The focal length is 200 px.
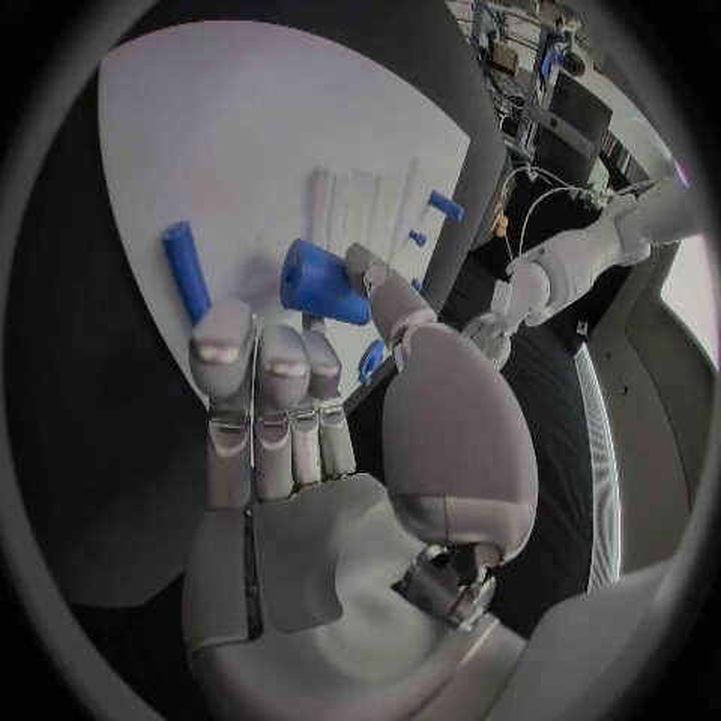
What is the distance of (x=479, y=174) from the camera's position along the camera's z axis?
1.064 ft

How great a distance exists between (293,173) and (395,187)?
0.363ft

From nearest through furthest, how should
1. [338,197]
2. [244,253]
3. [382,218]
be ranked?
[244,253], [338,197], [382,218]

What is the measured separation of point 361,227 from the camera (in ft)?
0.546

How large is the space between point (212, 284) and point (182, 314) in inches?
0.88

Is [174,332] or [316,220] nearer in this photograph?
[174,332]

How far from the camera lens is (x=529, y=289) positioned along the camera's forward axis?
27.3cm

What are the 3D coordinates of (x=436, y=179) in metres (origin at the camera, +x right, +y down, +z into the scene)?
(0.101, -0.183, 0.207)

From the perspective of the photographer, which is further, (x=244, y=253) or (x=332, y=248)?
(x=332, y=248)

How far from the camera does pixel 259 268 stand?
0.382 ft

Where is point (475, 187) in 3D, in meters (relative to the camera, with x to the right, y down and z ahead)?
(0.260, -0.302, 0.338)

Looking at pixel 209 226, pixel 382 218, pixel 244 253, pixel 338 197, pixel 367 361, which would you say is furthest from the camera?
pixel 367 361

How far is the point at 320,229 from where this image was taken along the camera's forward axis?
13.6 cm

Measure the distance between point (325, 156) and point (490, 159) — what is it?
1.573 feet

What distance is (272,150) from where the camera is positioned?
80 millimetres

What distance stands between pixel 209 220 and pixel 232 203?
0.014m

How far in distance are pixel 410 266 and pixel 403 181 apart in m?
0.132

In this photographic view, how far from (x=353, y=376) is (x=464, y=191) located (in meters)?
0.363

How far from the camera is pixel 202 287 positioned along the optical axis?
7.8 centimetres

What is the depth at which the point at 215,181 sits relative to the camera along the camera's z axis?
6.8 centimetres

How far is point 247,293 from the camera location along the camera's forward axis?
4.69 inches

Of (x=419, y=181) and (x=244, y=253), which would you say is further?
(x=419, y=181)

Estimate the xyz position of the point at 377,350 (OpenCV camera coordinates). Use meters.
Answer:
(0.036, -0.011, 0.345)
